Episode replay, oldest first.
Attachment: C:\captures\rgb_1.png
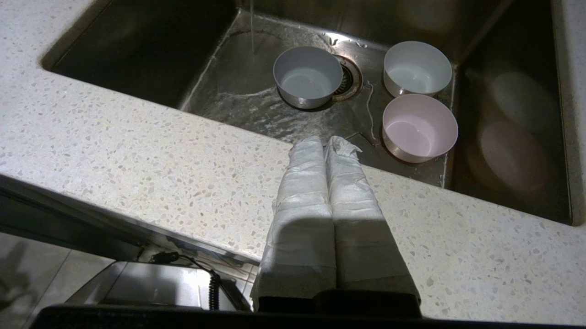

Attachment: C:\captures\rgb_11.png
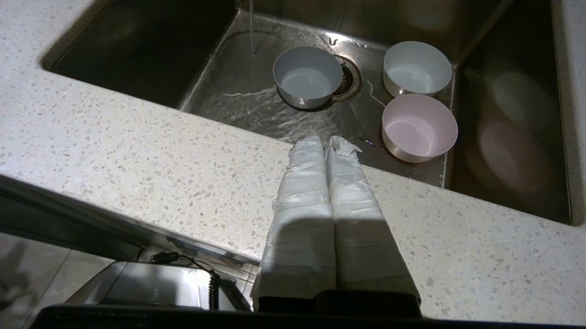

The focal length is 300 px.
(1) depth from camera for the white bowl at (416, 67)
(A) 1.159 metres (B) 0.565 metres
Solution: (B)
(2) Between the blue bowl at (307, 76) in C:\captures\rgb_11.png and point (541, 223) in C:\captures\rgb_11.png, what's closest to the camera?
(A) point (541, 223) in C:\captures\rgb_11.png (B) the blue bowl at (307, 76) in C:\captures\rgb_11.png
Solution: (A)
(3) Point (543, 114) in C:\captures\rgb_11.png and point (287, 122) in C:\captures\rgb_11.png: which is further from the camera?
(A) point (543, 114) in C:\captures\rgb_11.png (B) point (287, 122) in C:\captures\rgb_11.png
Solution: (B)
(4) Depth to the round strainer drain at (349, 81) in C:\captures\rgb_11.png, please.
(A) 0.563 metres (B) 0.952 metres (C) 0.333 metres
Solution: (A)
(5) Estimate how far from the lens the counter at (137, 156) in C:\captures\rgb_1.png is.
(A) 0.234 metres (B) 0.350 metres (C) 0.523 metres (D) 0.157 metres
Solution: (A)
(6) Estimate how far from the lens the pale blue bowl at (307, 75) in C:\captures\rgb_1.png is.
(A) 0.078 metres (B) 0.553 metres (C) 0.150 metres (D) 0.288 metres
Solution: (B)
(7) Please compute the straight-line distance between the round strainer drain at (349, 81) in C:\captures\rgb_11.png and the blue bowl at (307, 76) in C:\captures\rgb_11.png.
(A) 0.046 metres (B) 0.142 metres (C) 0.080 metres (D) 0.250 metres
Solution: (C)
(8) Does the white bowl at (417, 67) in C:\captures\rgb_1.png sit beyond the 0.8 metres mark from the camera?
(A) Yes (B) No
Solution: (B)
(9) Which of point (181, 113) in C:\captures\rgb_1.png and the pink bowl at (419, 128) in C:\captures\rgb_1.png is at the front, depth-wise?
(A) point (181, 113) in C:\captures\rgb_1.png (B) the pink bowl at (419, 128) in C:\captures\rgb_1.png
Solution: (A)
